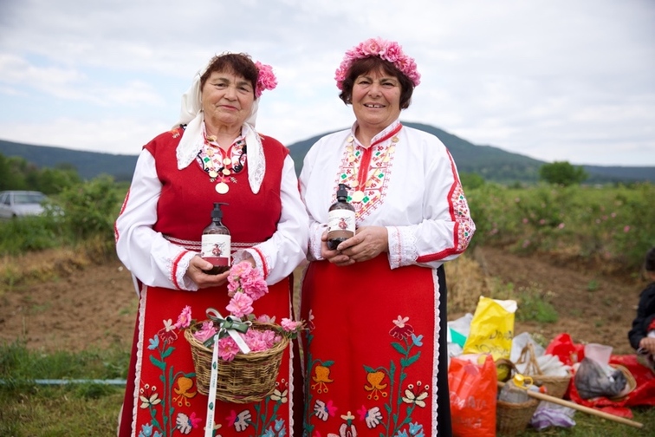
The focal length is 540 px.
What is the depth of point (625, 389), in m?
3.88
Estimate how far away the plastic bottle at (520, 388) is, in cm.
349.6
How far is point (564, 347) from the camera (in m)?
4.30
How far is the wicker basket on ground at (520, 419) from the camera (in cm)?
346.9
